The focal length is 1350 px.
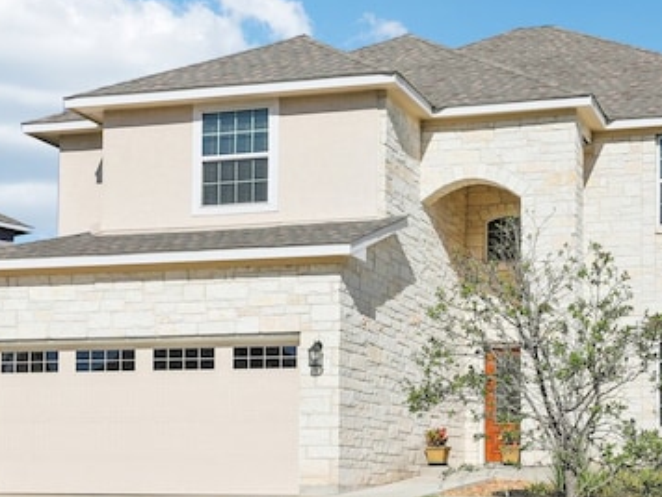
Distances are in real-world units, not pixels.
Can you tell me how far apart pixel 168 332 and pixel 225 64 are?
510cm

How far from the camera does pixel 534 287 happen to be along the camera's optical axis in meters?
21.1

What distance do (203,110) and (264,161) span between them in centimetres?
130

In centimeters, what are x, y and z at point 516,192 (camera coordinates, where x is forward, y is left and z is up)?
(2259, -309, 93)

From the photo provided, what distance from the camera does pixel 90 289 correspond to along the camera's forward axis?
20317mm

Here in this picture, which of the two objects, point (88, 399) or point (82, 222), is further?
point (82, 222)

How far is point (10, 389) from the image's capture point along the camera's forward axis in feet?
67.8

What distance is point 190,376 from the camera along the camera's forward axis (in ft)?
65.0

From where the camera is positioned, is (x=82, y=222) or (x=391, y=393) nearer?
(x=391, y=393)

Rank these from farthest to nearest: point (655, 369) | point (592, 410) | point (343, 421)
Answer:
point (655, 369) > point (343, 421) > point (592, 410)

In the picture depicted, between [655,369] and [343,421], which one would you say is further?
[655,369]

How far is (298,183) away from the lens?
69.8 ft

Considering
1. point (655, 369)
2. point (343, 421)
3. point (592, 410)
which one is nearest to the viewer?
point (592, 410)

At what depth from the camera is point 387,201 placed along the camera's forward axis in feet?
69.0

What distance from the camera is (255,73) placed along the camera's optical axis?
850 inches

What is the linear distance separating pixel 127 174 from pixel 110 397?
397 cm

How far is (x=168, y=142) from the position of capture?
22.0 m

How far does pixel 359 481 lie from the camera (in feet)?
63.8

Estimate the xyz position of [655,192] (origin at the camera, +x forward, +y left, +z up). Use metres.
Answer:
(23.17, -5.58, 0.96)

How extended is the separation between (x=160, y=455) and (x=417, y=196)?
6.27 metres

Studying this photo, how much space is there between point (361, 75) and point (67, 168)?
23.9 ft

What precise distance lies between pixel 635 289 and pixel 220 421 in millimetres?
7806

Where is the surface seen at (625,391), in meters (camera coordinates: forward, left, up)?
(22.90, -5.01, -2.44)
